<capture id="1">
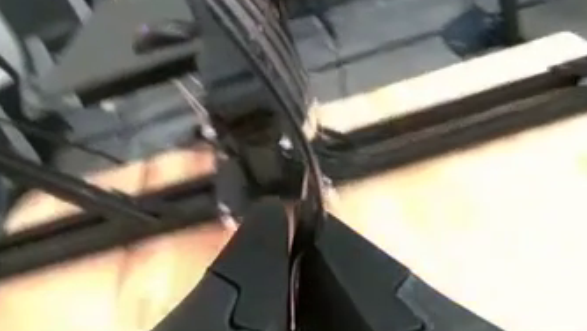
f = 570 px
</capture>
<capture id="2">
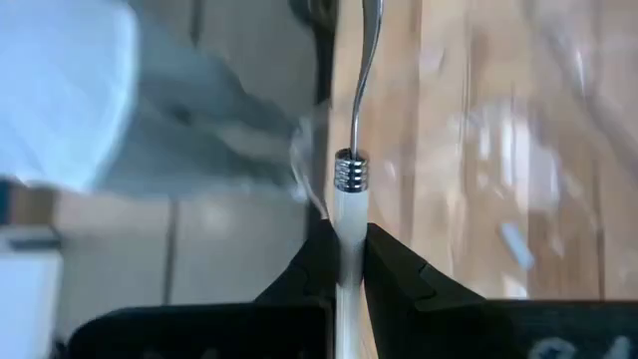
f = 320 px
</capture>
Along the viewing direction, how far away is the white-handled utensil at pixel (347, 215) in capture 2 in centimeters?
The depth of the white-handled utensil at pixel (347, 215) in capture 2 is 9.1 cm.

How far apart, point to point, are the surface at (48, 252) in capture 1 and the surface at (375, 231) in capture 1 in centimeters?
The surface at (48, 252) in capture 1 and the surface at (375, 231) in capture 1 are 35.4 cm apart.

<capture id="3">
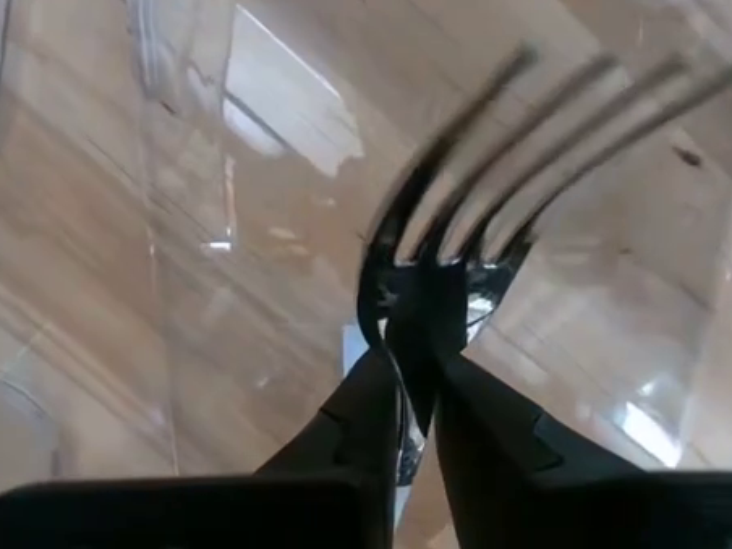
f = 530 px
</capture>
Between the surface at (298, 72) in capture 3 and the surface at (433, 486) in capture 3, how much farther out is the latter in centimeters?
Behind the surface at (298, 72) in capture 3, at a greater camera distance, sits the surface at (433, 486) in capture 3, by 3.5 cm.

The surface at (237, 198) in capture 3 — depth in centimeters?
Judging by eye, the surface at (237, 198) in capture 3 is 13.5 cm from the camera.

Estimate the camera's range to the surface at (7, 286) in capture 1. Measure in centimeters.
The depth of the surface at (7, 286) in capture 1 is 60.4 cm.

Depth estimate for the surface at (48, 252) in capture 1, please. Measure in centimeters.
In camera coordinates, the surface at (48, 252) in capture 1 has a depth of 61.2 cm.

